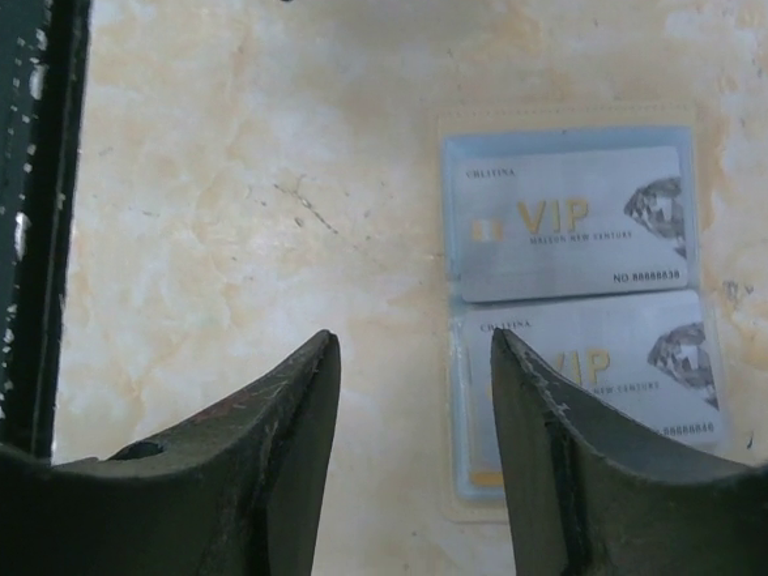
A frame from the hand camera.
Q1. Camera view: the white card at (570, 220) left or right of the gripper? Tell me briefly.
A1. Measured against the claw, the white card at (570, 220) lies right.

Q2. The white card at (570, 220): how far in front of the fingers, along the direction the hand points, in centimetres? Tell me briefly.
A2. The axial distance from the jaws to the white card at (570, 220) is 6.9 centimetres.

